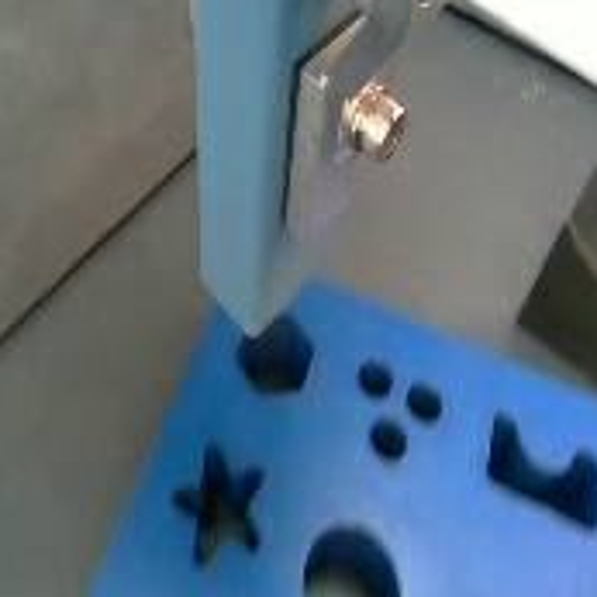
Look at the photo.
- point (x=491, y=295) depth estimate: 39.3 cm
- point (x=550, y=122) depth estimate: 48.5 cm
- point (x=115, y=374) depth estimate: 34.2 cm
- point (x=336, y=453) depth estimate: 27.6 cm
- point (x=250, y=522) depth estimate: 26.1 cm
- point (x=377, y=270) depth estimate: 39.6 cm
